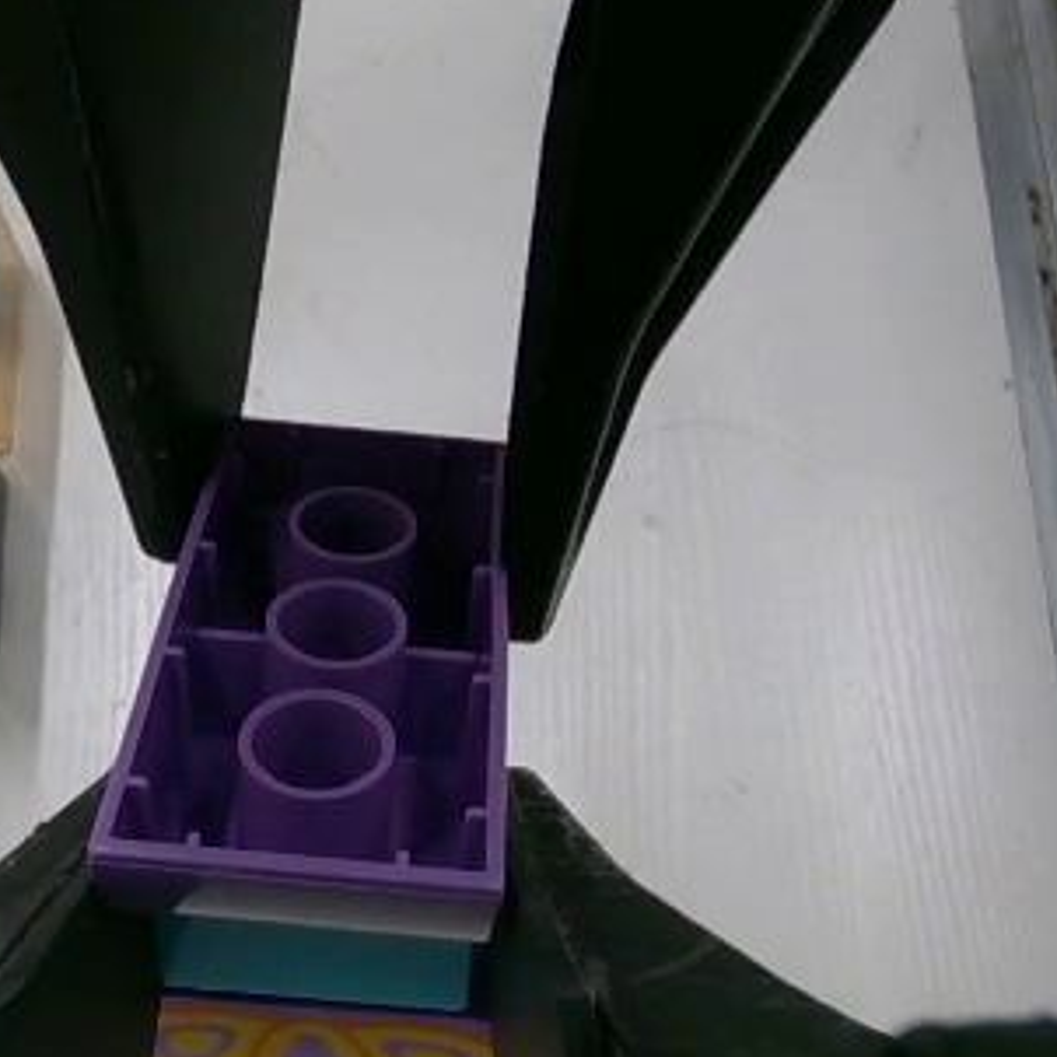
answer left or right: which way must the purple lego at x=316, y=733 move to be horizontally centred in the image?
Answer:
right
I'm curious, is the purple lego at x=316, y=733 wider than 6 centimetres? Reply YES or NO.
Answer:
NO
